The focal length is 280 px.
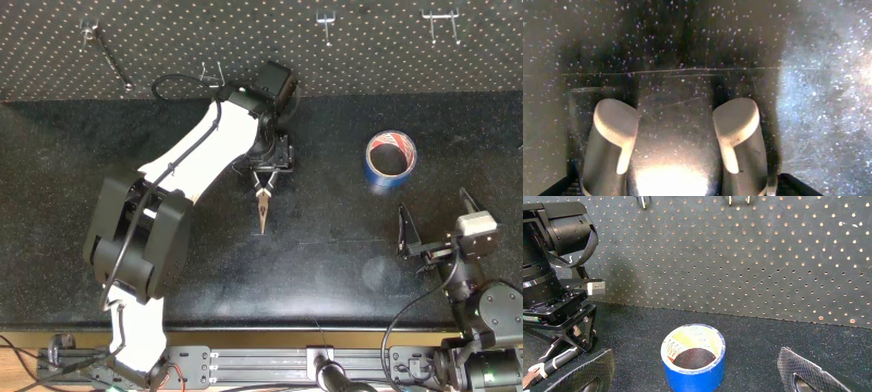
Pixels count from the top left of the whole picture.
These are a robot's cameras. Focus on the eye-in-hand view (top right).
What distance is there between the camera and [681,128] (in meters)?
0.09

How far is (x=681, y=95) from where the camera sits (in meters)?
0.08

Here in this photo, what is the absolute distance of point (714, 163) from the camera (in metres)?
0.09

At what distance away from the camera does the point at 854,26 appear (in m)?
0.08

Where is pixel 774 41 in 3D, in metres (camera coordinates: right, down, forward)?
(0.022, -0.016, 0.080)

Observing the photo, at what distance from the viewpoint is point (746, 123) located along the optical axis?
0.08 metres

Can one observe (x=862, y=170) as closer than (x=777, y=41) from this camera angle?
No

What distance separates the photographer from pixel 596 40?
7.2 cm

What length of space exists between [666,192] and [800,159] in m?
0.05

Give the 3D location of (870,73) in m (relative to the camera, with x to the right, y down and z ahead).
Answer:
(0.052, -0.007, 0.089)

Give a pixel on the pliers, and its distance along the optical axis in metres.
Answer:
(612, 151), 0.075 metres

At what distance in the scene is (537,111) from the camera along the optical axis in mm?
78

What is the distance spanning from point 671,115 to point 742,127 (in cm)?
2.1

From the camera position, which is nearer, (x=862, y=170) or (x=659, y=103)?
(x=659, y=103)

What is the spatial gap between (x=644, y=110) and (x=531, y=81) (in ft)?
0.11

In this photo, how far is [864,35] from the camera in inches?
3.27

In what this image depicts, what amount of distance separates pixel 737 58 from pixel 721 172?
0.04 m

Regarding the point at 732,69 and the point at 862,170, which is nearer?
the point at 732,69
